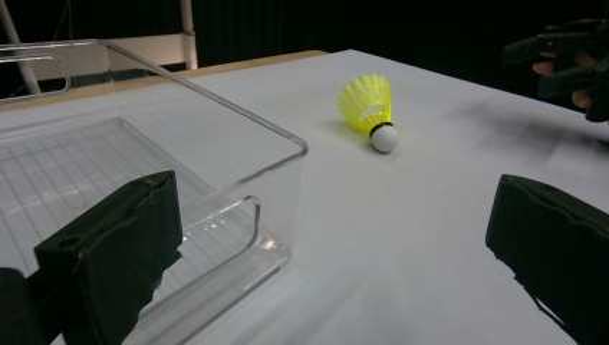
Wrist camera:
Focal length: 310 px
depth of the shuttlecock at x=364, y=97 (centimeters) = 33.0
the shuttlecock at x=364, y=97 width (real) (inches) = 1.9
